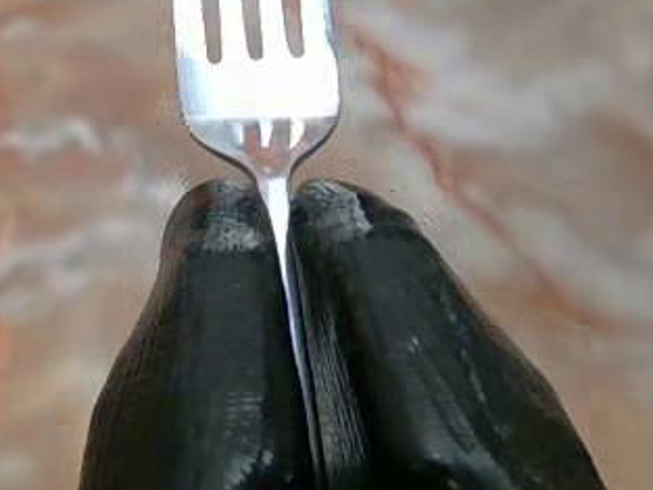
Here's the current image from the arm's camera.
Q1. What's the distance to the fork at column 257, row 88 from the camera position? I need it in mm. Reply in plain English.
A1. The depth of the fork at column 257, row 88 is 118 mm.

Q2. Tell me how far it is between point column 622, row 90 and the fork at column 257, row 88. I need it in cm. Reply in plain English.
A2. The 3D distance between point column 622, row 90 and the fork at column 257, row 88 comes to 24.0 cm.

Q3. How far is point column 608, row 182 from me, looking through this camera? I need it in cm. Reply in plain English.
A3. Point column 608, row 182 sits 28.3 cm from the camera.

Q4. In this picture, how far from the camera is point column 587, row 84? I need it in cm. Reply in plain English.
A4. Point column 587, row 84 has a depth from the camera of 32.7 cm.

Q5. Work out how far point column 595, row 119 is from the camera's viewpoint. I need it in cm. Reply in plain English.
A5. Relative to the camera, point column 595, row 119 sits at a depth of 30.9 cm.

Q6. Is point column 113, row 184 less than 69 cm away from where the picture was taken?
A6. yes

